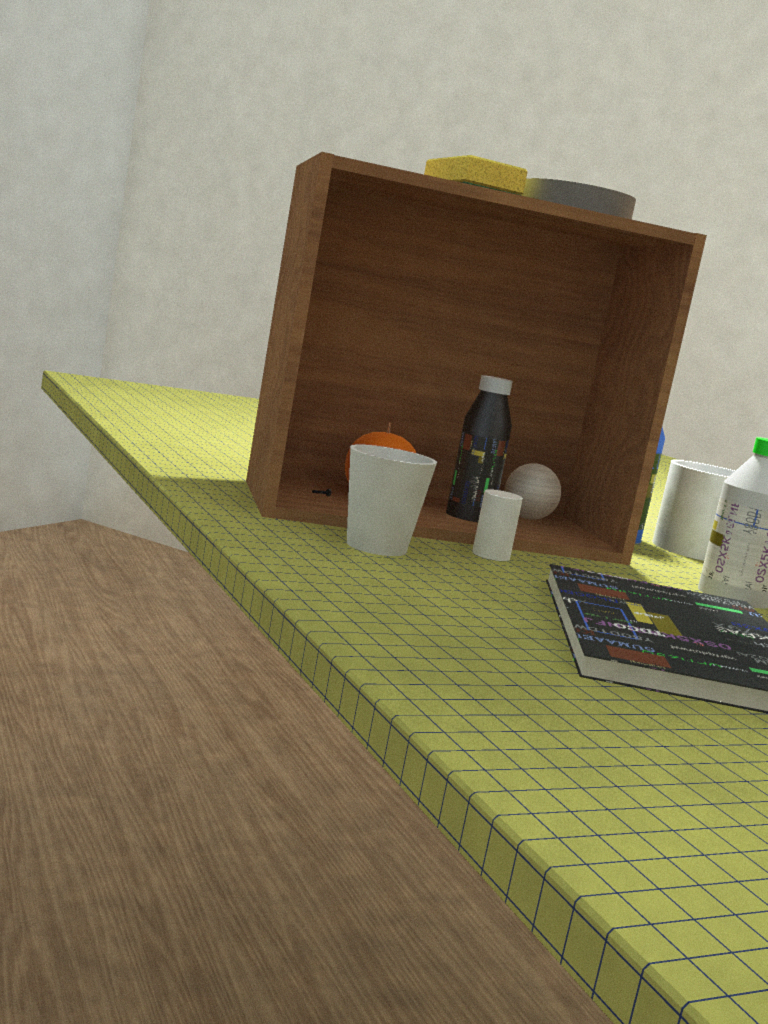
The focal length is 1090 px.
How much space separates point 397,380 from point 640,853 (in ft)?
2.31

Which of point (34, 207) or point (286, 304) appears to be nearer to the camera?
point (286, 304)

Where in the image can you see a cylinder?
(497, 525)

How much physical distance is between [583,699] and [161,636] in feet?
8.94

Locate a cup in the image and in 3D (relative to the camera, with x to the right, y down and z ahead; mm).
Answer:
[385, 497], at (1, -11, 862)

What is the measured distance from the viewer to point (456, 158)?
3.168 ft

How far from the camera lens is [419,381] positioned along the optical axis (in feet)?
3.60

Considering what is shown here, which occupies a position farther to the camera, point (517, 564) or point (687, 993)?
point (517, 564)

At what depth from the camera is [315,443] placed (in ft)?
3.57

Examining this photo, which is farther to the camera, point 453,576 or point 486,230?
point 486,230

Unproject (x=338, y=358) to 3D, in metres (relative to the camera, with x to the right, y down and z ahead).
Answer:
(-0.045, -0.151, 1.073)

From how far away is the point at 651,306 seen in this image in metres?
1.03

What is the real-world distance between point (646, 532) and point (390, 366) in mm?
358

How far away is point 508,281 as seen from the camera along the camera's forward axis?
3.581 feet

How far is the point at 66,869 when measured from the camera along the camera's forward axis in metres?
1.94

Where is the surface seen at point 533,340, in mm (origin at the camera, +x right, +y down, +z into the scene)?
(153, -175, 1111)

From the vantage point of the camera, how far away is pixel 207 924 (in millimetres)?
1859

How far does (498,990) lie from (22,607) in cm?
197.6

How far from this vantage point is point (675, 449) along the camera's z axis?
3397 mm
